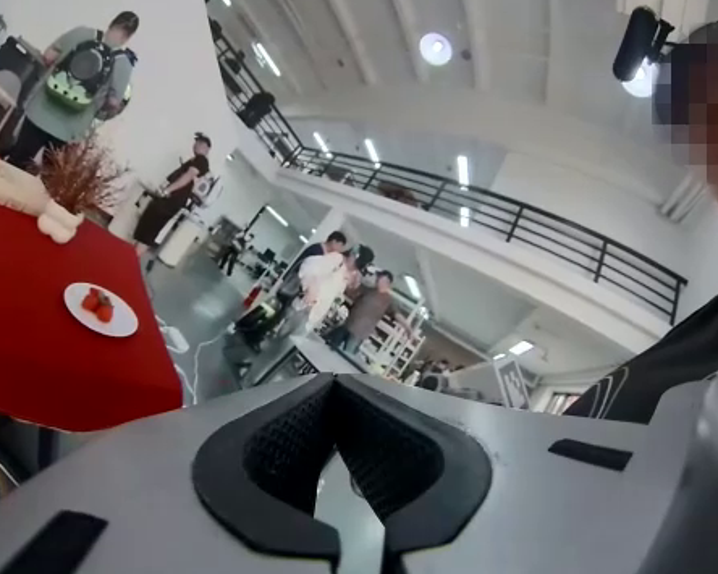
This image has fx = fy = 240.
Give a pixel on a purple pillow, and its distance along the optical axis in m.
I can't tell, because I don't see any purple pillow.
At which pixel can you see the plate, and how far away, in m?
(102, 311), 0.29 m
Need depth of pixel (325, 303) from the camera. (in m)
1.96 m.
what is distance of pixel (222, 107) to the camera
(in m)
2.54 m.
